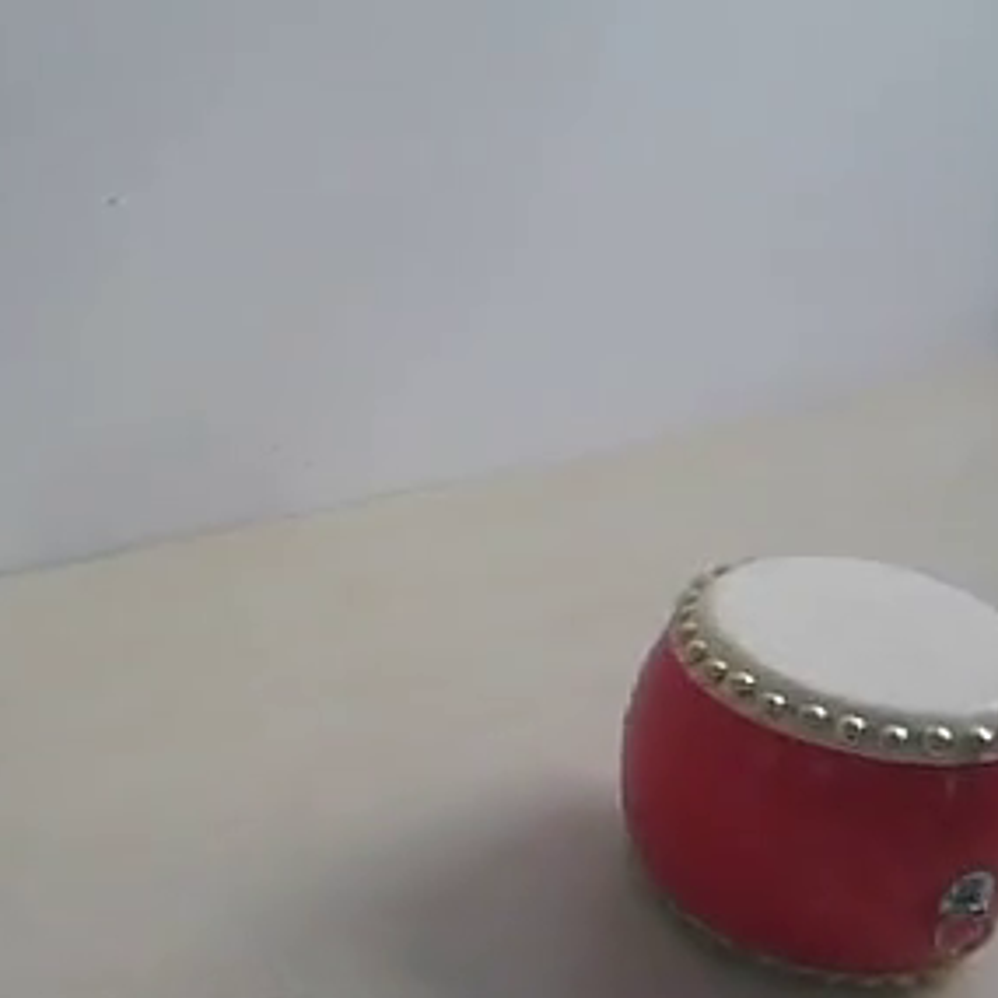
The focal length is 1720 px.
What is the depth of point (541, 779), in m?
0.66
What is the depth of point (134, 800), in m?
0.63
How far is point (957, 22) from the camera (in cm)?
88.2
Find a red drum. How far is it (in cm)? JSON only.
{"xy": [842, 744], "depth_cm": 50.9}
